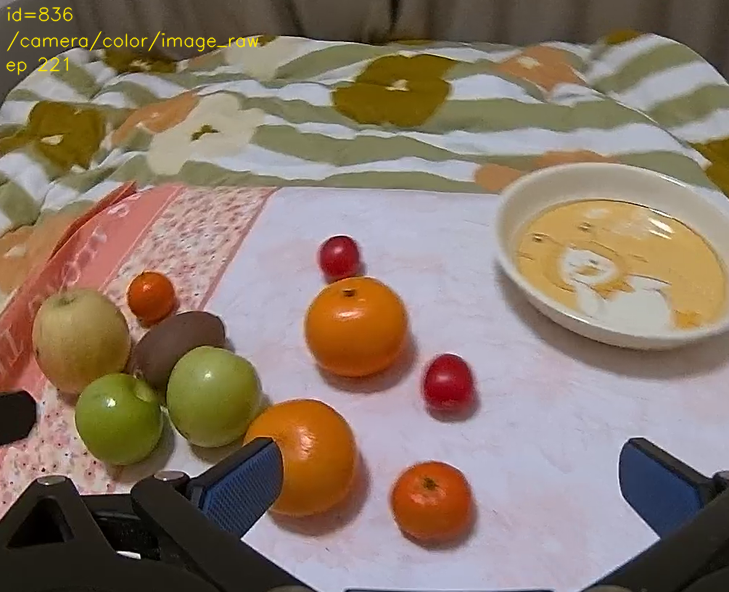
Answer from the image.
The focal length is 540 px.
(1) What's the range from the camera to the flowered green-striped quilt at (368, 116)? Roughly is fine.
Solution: 1007 mm.
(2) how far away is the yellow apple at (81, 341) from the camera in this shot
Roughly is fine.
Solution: 314 mm.
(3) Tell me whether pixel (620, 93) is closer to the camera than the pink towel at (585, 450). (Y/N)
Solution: N.
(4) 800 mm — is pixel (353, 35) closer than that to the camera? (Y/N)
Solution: N.
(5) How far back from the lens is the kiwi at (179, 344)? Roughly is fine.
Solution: 319 mm.
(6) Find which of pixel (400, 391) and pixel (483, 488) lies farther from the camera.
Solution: Pixel (400, 391).
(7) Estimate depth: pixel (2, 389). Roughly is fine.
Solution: 338 mm.
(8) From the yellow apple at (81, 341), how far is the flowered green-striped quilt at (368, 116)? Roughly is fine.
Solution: 807 mm.
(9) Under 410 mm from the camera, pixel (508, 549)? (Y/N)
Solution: Y.
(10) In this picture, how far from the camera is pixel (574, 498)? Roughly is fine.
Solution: 247 mm.
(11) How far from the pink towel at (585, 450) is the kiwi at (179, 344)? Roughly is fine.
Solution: 244 mm.
